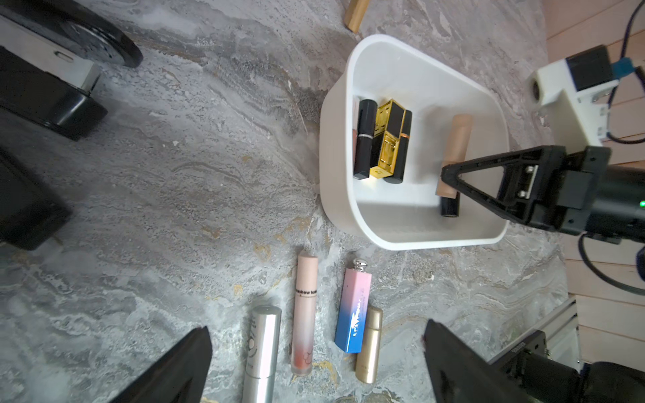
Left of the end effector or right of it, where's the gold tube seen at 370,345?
right
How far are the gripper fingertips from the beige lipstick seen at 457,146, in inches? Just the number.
9.8
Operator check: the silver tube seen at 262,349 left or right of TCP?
left
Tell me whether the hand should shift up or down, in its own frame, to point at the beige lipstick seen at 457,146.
up
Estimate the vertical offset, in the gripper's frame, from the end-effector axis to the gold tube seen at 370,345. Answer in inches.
5.0 down
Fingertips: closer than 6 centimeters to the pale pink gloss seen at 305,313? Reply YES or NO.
NO.
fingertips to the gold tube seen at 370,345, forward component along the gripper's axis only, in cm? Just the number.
7.7
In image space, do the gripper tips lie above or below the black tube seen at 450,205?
Below.
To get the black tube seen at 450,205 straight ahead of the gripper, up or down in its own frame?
down
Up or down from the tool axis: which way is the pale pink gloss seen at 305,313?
down
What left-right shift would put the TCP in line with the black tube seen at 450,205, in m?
0.172 right
